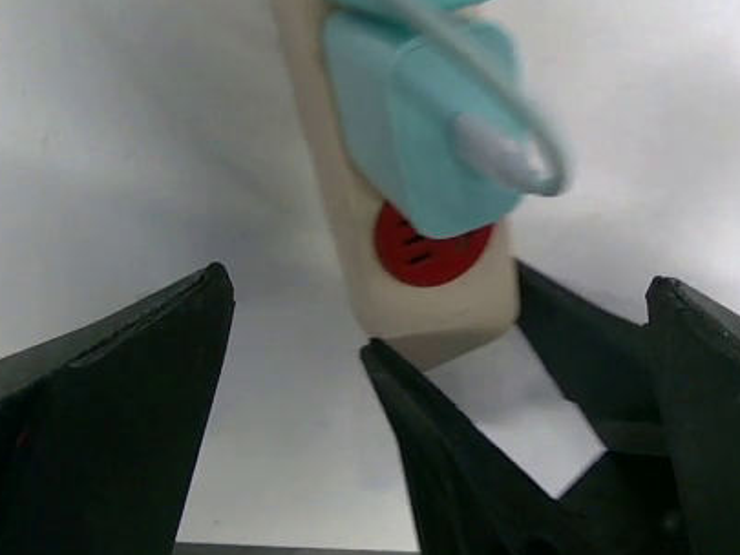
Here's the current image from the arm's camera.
Going 4cm along the direction the fingers point: short of the teal adapter at pixel column 402, row 97 still? Yes or no?
no
How far forward, along the gripper's axis, is the beige power strip at pixel column 430, row 325 from the tips of the jaws? Give it in centimeters. Reply in plain English.
Approx. 2.6cm.
Verify: TCP axis passes within 2cm of the teal adapter at pixel column 402, row 97. Yes or no?
no
